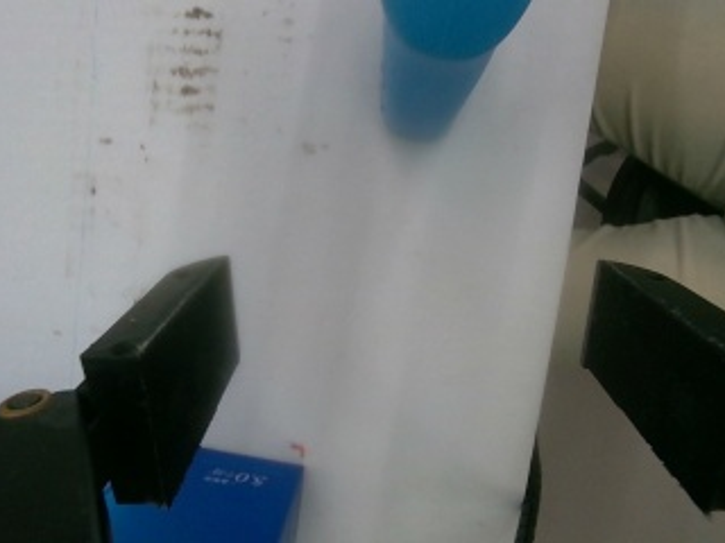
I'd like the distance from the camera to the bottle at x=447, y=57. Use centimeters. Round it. 15 centimeters.
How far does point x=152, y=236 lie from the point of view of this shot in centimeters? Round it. The camera is 30 centimeters from point x=152, y=236.
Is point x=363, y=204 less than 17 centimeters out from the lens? No.
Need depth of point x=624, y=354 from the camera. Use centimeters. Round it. It's 9 centimeters away.
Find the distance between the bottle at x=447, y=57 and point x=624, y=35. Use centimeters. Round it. Just about 35 centimeters.
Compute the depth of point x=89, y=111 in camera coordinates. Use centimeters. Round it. It's roughly 30 centimeters from the lens.
